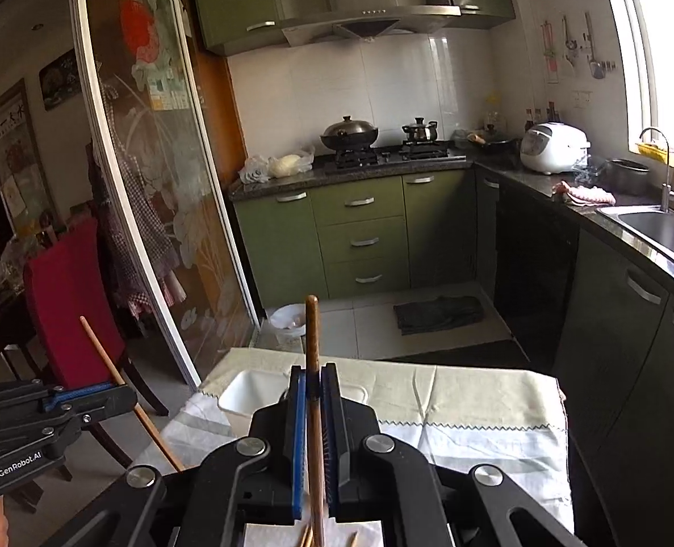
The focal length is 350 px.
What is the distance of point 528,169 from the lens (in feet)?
4.47

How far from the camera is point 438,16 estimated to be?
1.42 metres

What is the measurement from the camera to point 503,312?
5.284 ft

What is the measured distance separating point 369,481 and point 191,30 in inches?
77.94

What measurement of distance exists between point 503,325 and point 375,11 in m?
1.72

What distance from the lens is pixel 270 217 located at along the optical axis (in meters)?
1.78

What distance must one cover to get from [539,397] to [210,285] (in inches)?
50.96

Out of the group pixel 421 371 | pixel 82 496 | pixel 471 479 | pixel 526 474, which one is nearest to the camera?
pixel 471 479

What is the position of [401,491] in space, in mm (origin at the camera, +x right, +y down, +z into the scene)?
(14, 44, 60)

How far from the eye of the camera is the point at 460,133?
6.624ft

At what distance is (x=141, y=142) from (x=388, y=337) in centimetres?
143.2

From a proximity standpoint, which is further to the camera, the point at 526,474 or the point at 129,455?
the point at 129,455

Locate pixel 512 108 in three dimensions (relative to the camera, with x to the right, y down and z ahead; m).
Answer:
(1.113, -1.037, 1.820)

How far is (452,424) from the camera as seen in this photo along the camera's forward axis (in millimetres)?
432

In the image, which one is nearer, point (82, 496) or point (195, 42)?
point (82, 496)

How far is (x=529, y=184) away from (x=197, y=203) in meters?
1.35

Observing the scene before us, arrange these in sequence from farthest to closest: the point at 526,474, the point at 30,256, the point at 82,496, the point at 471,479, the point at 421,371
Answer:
the point at 30,256 → the point at 82,496 → the point at 421,371 → the point at 526,474 → the point at 471,479

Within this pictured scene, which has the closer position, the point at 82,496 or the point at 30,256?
the point at 82,496

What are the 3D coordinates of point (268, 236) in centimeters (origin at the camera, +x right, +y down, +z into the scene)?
(-36.3, -20.0, 183.1)

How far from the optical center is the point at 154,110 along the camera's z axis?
3.455 ft

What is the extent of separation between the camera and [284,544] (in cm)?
30.5

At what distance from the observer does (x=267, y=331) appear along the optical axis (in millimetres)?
1981

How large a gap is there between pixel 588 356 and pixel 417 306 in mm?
1133
